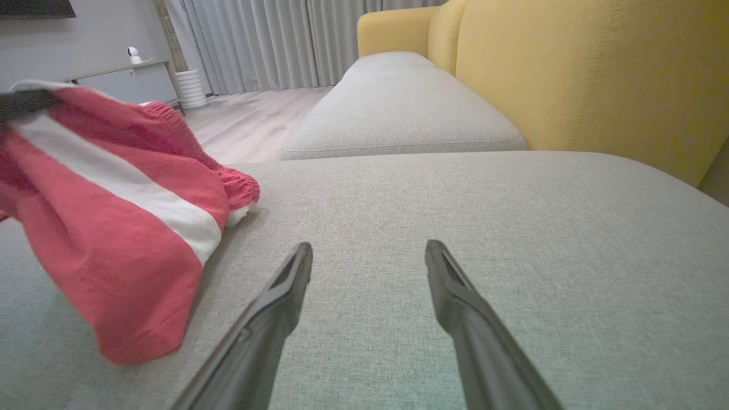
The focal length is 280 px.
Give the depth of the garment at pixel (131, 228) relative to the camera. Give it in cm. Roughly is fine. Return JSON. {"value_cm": 17}
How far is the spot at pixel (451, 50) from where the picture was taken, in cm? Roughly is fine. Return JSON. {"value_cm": 144}
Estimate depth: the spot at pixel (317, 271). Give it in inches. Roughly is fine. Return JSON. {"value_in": 9}
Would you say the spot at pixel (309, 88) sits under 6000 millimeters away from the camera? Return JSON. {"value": true}
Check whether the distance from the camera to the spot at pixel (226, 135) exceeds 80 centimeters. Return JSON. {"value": true}
